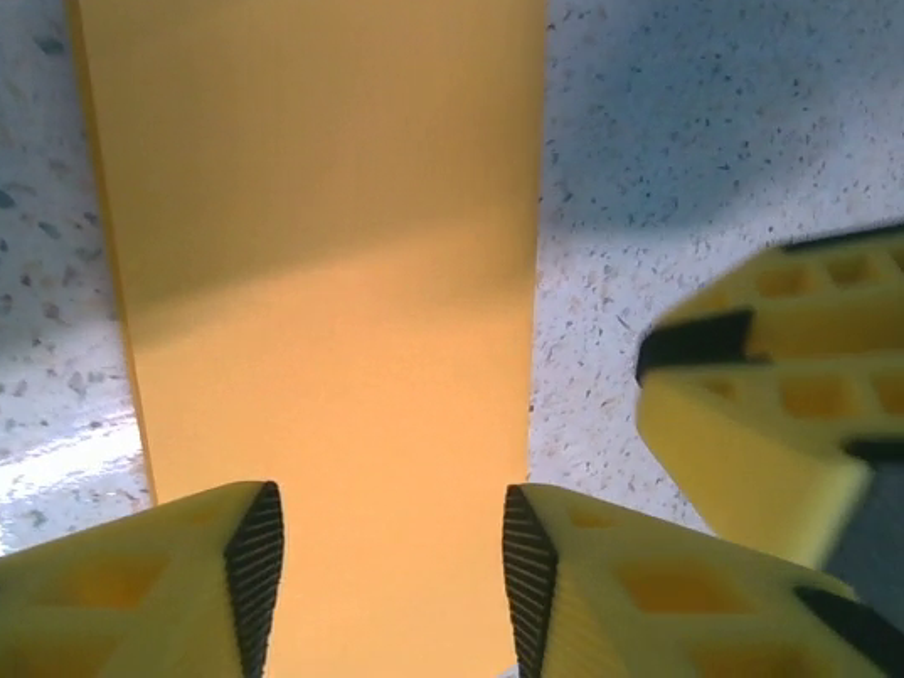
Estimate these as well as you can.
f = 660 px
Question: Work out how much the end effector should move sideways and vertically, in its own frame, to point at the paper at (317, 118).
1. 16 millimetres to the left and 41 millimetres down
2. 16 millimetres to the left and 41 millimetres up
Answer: 2. 16 millimetres to the left and 41 millimetres up

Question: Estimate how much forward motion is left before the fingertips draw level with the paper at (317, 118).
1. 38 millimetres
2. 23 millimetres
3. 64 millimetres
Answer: 3. 64 millimetres

